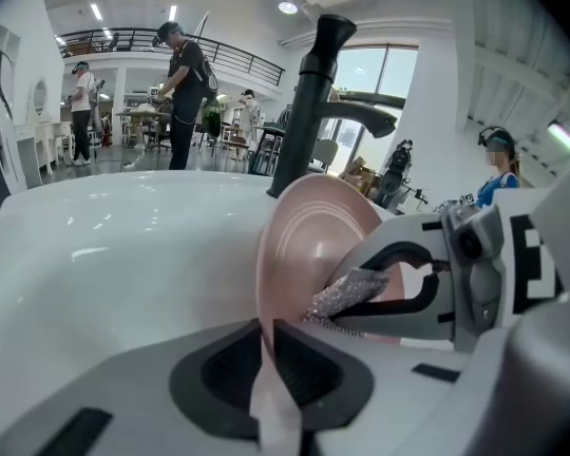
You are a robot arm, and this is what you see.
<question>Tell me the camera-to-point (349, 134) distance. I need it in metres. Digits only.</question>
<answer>3.97</answer>
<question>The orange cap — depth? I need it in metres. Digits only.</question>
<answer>No orange cap in this image.</answer>
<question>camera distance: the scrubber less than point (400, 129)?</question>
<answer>Yes.</answer>
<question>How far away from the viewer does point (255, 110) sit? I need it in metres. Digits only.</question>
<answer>3.01</answer>
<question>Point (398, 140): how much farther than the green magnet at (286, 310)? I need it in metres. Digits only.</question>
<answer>Green magnet not visible.</answer>
